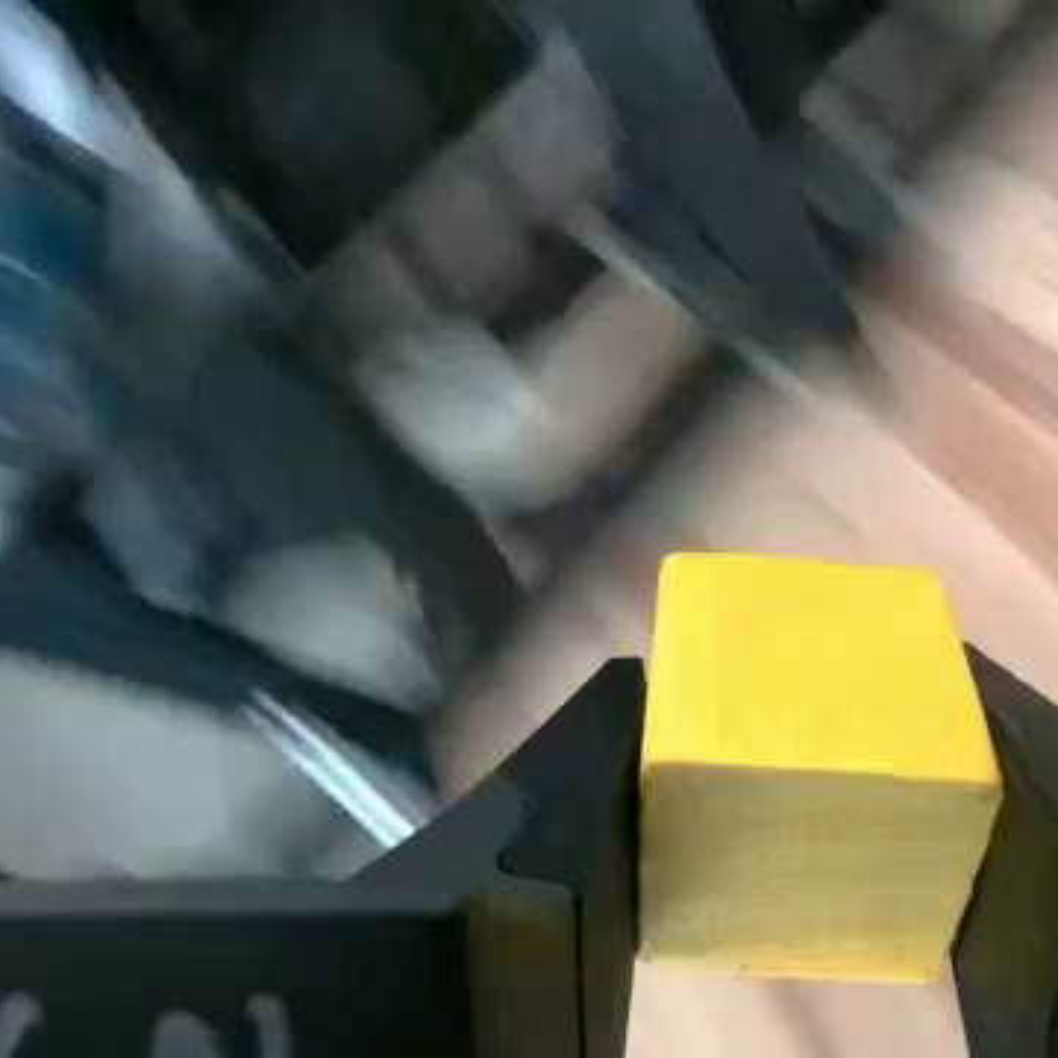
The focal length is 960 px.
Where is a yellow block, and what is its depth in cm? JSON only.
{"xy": [815, 756], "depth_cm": 7.7}
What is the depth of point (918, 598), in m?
0.097
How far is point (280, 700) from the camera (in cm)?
51.2
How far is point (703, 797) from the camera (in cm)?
7.8
